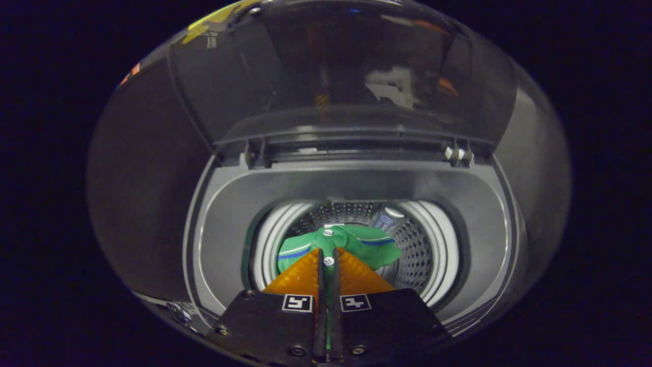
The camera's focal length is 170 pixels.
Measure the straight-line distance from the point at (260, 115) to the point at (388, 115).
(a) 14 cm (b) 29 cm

a

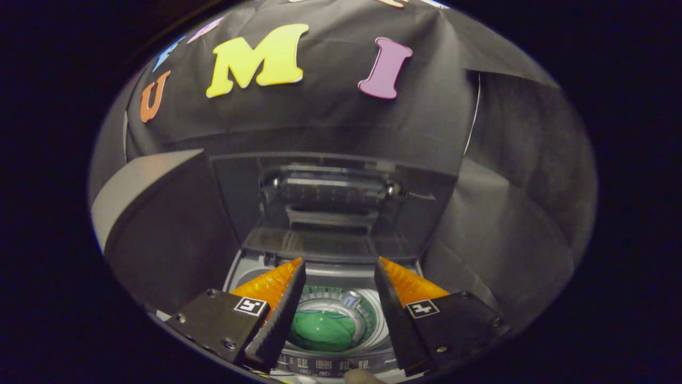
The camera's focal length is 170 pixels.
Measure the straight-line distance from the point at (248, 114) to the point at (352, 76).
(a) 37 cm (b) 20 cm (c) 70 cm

a

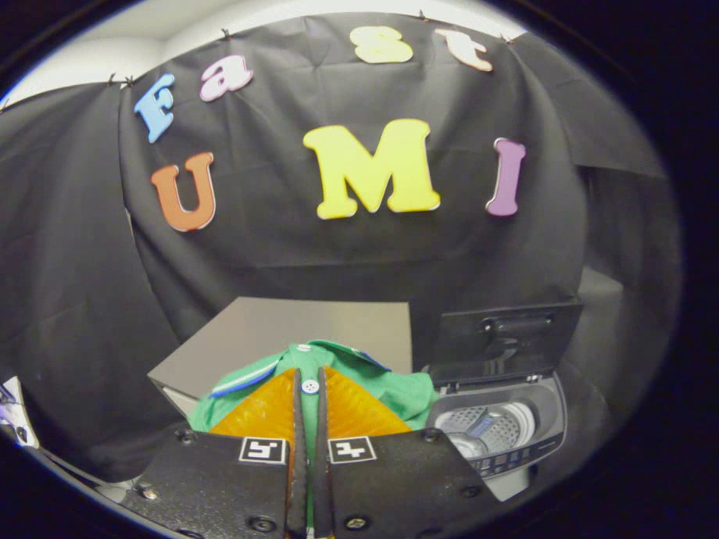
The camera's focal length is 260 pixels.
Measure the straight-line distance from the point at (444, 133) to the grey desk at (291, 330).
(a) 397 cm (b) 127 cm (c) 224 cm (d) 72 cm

d

